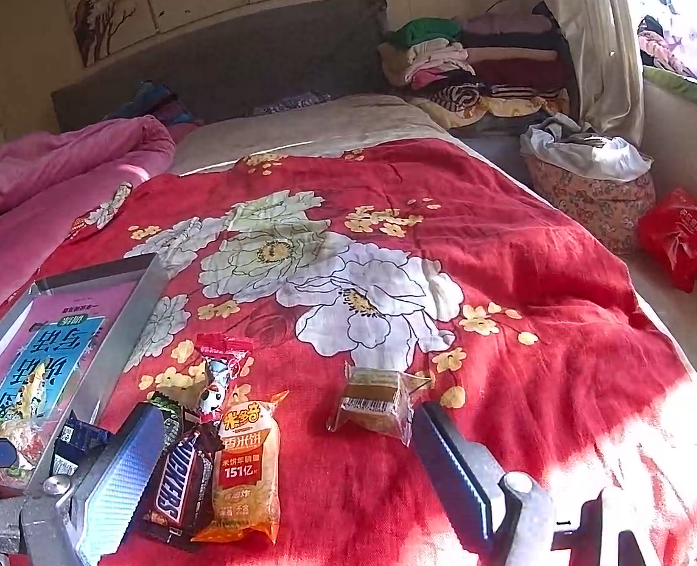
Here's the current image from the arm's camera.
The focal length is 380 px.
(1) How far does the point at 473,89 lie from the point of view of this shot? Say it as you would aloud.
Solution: One hundred thirty-nine centimetres
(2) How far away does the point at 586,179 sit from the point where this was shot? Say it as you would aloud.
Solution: One hundred five centimetres
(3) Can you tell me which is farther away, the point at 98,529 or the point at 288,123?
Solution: The point at 288,123
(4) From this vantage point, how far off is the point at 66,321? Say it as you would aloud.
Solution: Thirty-four centimetres
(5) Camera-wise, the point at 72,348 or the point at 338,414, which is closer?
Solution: The point at 338,414
